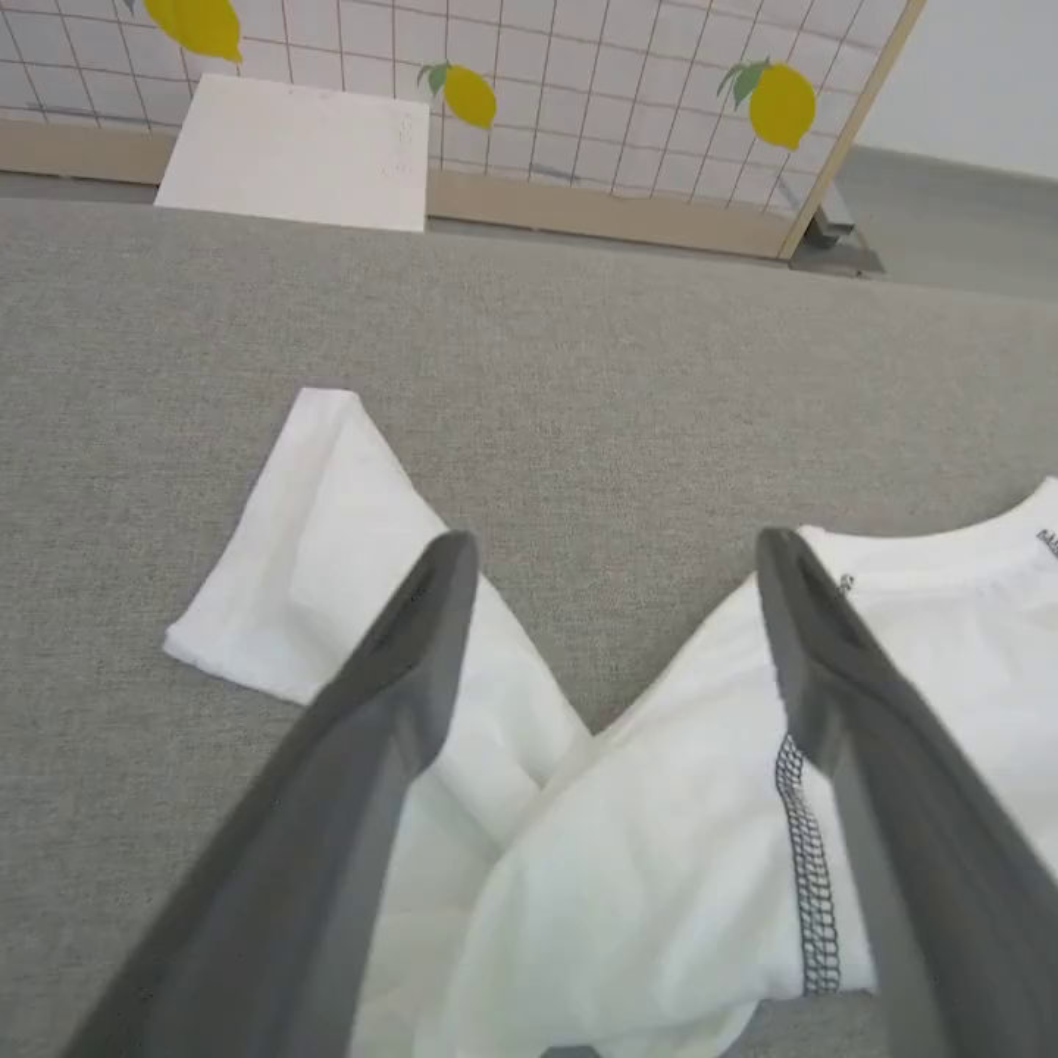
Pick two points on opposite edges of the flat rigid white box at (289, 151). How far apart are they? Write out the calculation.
Actual size ≈ 22.0 cm
Edges: (176, 139), (426, 166)
Size in the image = √((426 − 176)² + (166 − 139)²) = 251 px
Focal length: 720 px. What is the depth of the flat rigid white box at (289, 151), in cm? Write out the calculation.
Depth = focal length × actual size ÷ size in the image = 720 × 22.0 ÷ 251 = 63.1 cm
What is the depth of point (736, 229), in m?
0.899
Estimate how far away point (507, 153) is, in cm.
78.1
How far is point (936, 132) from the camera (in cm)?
100.7
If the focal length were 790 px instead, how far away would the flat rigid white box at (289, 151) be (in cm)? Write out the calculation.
Depth = focal length × actual size ÷ size in the image = 790 × 22.0 ÷ 251 = 69.2 cm
